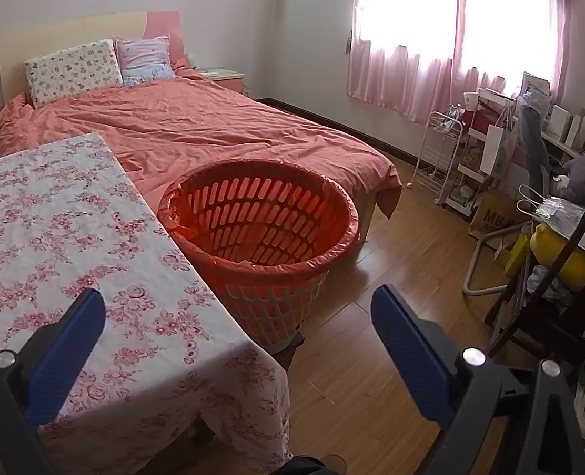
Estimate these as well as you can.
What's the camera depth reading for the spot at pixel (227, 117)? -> ~1.48 m.
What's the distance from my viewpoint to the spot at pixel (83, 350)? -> ~0.09 m.
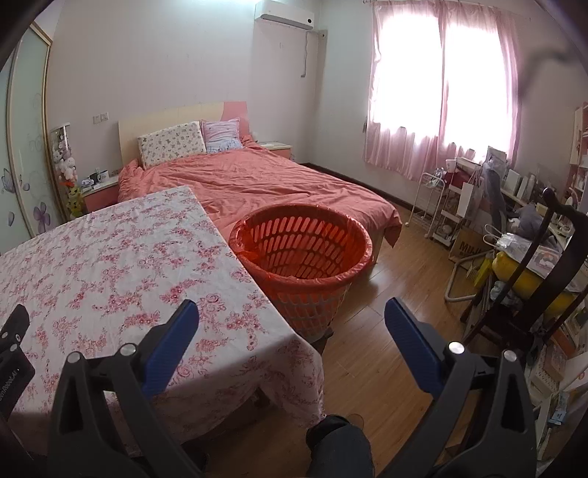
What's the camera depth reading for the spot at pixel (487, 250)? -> ~1.34 m.
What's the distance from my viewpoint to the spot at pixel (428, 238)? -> ~1.87 m.
